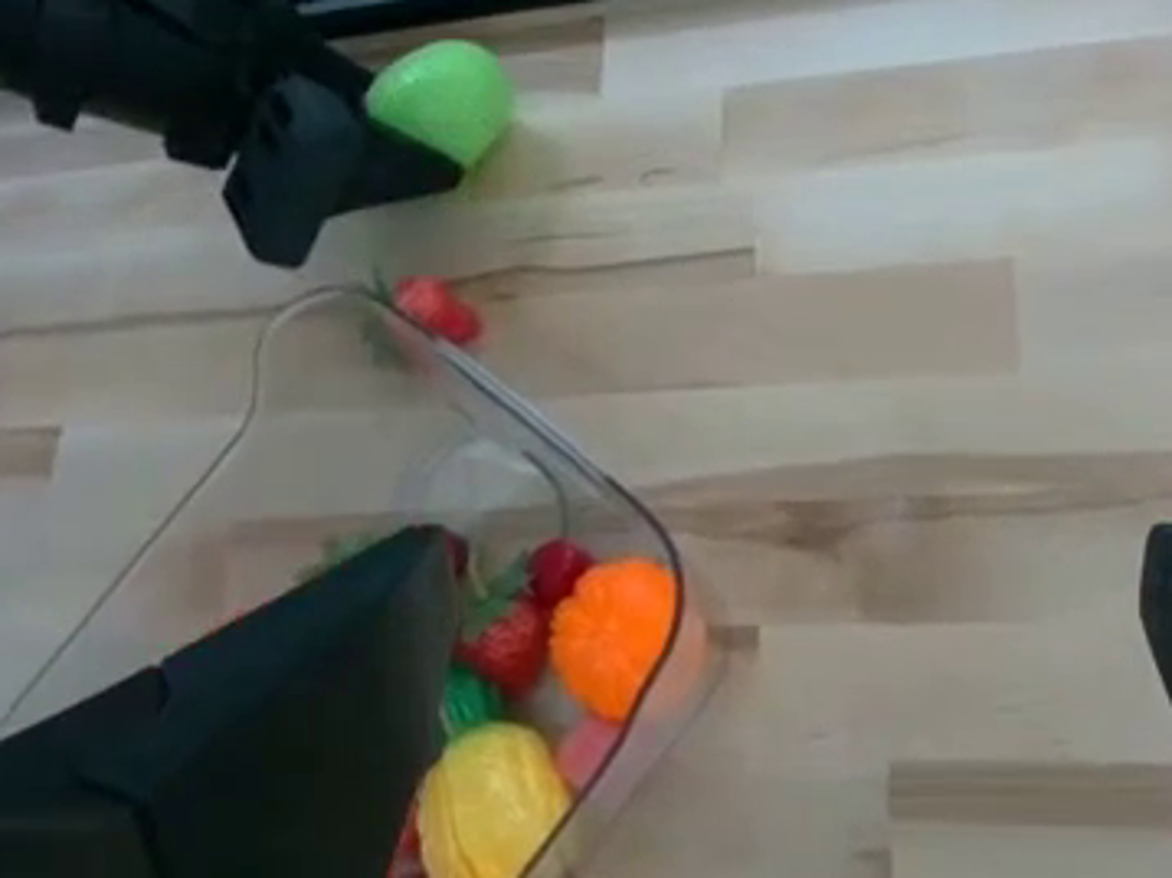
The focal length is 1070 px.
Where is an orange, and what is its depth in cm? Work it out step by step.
Location: (613, 624)
Edge pixels: (574, 695), (648, 561)
Apparent size = √((648 - 574)² + (695 - 561)²) = 153 px
Physical size ≈ 5.0 cm
Distance = focal length × physical size / apparent size = 1070 × 5.0 / 153 = 35.0 cm
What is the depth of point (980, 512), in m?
0.37
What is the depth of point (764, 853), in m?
0.35
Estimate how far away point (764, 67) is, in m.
0.44
